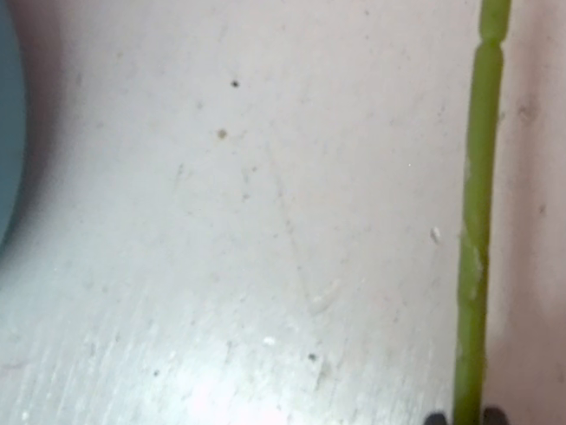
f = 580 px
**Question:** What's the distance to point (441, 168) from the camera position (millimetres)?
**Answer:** I'd estimate 100 millimeters.

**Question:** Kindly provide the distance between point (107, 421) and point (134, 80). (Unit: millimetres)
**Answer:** My estimate is 64 millimeters.

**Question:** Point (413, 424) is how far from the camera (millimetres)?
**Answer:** Maybe 110 millimeters.

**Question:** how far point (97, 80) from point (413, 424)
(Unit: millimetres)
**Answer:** roughly 87 millimeters

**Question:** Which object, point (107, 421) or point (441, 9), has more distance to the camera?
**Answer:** Point (107, 421) is the farther one.

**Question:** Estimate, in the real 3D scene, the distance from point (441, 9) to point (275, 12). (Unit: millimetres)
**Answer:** About 31 millimeters.

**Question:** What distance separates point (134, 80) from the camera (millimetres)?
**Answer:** Point (134, 80) sits about 125 millimeters away.

